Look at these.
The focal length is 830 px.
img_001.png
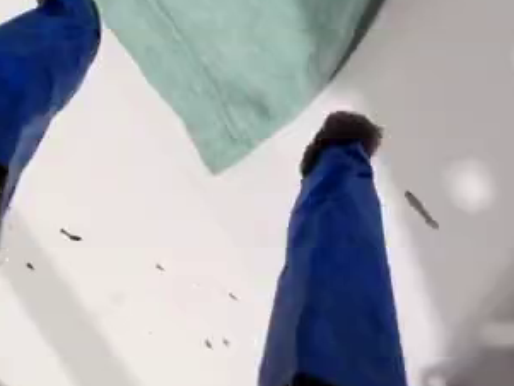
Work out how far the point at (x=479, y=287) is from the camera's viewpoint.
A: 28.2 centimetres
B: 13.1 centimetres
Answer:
A
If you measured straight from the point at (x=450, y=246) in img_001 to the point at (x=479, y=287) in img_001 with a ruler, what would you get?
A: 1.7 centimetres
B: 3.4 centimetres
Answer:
A
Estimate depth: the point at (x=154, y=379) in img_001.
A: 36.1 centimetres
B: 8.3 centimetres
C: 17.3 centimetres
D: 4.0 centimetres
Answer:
A
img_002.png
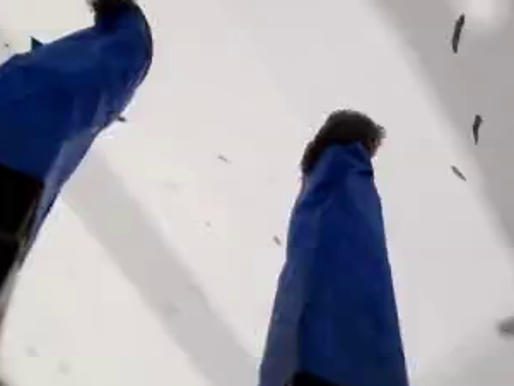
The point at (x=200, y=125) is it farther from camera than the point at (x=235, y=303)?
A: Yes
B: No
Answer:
B
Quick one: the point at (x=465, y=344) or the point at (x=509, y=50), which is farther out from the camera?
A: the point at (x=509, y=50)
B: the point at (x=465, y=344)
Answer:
B
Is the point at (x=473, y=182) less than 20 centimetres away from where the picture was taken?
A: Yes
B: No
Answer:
B
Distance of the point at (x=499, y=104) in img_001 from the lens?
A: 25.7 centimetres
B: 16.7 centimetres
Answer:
A
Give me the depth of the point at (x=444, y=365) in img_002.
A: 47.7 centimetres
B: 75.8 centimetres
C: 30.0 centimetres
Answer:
C
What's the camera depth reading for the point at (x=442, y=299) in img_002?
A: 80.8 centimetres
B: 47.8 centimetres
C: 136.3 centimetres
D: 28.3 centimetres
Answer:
D
